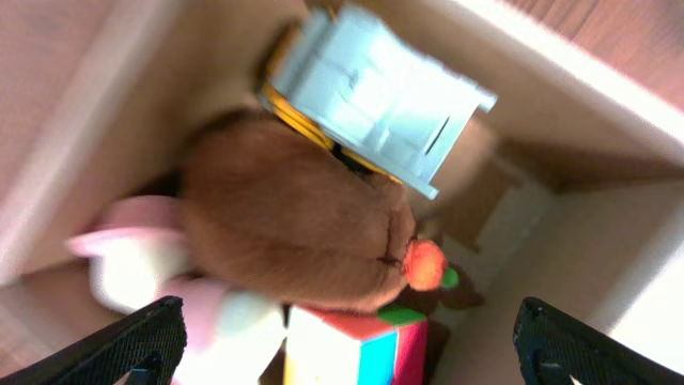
Q1. I need the width of the brown plush toy seen at <300, 226>. Round it. Say it as you would aloud.
A1. six centimetres

Q2. Tell me how far into the scene the brown plush toy seen at <300, 226> sits, measured from the camera. Round it. Say it as you would aloud.
A2. fourteen centimetres

Q3. Need the brown plush toy seen at <300, 226>'s length. Round it. Say it as you would aloud.
A3. ten centimetres

